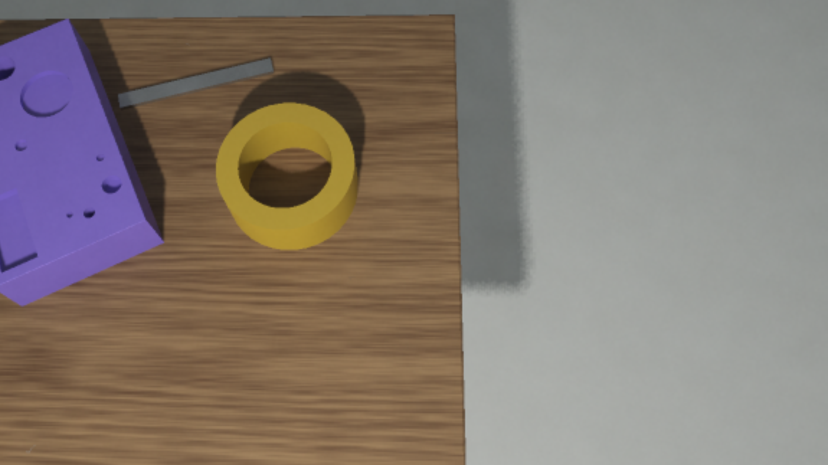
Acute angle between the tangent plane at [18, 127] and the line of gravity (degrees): 90
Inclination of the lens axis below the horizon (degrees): 70
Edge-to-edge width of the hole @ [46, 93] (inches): 1.8
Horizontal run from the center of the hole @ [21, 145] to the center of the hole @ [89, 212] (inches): 3.5
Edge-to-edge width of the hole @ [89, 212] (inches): 0.4
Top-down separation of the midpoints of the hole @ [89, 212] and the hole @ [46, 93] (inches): 4.7
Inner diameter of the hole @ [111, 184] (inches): 0.6
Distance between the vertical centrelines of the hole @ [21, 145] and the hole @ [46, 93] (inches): 2.0
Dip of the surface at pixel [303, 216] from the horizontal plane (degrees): 1
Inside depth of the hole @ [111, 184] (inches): 0.3
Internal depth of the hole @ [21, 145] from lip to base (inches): 0.2
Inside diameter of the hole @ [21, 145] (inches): 0.4
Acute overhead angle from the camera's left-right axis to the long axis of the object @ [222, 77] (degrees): 15
